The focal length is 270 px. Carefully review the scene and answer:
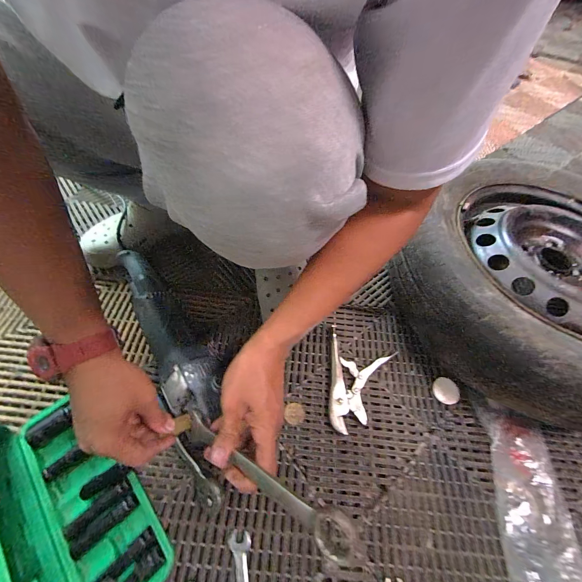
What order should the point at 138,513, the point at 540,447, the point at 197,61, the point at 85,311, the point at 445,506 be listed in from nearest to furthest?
1. the point at 197,61
2. the point at 85,311
3. the point at 138,513
4. the point at 445,506
5. the point at 540,447

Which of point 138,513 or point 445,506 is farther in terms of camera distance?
point 445,506

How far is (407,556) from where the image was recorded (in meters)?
0.365

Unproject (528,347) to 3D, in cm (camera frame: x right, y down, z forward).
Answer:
(31.0, 7.3, 34.5)

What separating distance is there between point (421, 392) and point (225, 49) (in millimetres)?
539

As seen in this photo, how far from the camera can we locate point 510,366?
14.71 inches

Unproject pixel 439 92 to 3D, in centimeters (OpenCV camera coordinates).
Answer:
(9.5, -12.8, 17.0)

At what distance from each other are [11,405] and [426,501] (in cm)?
67.1

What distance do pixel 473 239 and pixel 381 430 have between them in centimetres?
39.1

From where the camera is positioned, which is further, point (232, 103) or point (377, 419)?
point (377, 419)

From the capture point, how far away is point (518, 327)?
0.355 meters

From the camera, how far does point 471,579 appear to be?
1.153 feet

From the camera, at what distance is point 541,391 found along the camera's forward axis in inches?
14.00

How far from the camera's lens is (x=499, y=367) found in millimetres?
384

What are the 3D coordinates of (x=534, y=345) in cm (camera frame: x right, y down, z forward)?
(31.5, 7.1, 34.3)

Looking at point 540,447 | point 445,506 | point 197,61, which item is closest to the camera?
point 197,61

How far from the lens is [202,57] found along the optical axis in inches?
4.45

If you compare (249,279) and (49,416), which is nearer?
(49,416)

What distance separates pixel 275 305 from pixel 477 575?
0.474 meters

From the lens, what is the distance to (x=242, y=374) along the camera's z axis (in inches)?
11.70

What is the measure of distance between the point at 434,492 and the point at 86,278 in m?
0.560

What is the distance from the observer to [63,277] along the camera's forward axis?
0.889ft

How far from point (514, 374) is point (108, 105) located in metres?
0.739
